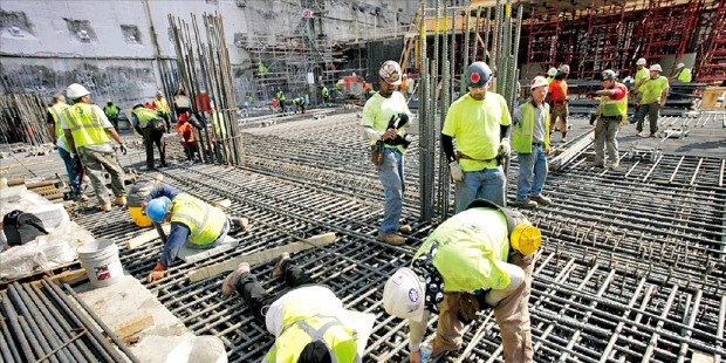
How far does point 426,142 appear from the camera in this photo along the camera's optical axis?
414 centimetres

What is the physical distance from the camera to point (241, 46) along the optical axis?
20234mm

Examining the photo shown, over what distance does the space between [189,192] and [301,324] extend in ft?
16.4

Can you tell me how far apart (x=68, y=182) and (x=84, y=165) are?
2.26 meters

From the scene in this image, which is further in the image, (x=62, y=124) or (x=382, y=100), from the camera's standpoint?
(x=62, y=124)

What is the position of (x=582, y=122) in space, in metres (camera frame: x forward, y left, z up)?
(10.18, -6.05, 1.63)

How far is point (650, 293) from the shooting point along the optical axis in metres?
2.88

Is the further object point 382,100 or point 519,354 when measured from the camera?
point 382,100

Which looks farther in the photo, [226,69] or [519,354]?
[226,69]

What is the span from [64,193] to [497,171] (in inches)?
265

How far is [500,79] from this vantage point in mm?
3861

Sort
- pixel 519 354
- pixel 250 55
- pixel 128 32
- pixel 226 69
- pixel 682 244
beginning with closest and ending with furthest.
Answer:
pixel 519 354, pixel 682 244, pixel 226 69, pixel 128 32, pixel 250 55

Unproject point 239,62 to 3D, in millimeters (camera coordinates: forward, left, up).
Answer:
(20438, 6840, 6580)

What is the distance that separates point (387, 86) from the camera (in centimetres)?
377

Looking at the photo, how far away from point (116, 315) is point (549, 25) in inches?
754

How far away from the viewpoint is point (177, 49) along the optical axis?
7.32 meters

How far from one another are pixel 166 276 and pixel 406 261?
232 centimetres

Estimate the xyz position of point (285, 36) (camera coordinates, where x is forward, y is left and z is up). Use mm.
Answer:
(21594, 4555, 8460)

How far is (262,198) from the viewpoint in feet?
18.5

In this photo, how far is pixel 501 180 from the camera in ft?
11.6

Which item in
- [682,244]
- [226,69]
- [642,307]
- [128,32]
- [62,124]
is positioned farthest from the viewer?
[128,32]

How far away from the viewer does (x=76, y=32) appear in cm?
1441

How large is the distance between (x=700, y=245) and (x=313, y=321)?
3938 mm
